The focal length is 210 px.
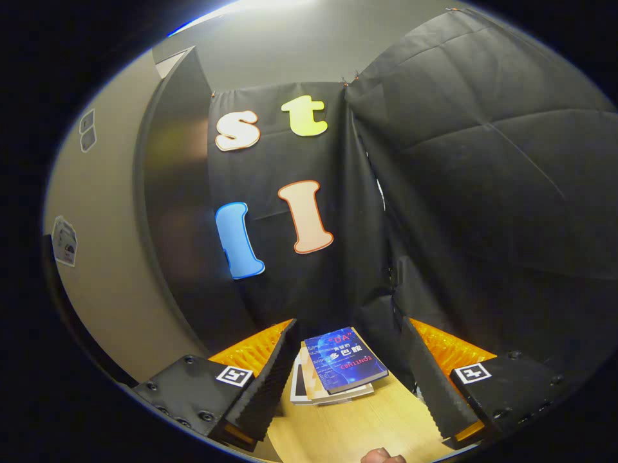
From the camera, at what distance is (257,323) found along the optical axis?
774 millimetres

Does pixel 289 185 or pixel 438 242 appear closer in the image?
pixel 438 242

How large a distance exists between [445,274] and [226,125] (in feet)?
3.475

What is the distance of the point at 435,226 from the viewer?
0.531m

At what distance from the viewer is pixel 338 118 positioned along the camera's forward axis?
2.758 ft

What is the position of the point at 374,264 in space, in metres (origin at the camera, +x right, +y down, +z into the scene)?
(0.274, 0.161, 0.829)

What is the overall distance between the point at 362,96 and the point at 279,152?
45.9 centimetres

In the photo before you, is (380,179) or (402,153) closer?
(402,153)

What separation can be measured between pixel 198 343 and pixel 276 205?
2.066ft

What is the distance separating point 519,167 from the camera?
22.3cm

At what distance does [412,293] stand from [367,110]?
2.887 ft

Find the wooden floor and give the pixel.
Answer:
[355, 431]

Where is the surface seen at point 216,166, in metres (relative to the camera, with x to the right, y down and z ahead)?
(-0.380, -0.287, 0.732)

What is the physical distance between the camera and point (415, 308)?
0.708 m

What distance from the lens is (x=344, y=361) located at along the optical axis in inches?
17.80

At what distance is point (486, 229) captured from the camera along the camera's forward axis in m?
0.345

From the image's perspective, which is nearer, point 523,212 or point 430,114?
point 523,212

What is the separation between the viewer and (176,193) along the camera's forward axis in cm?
31.8
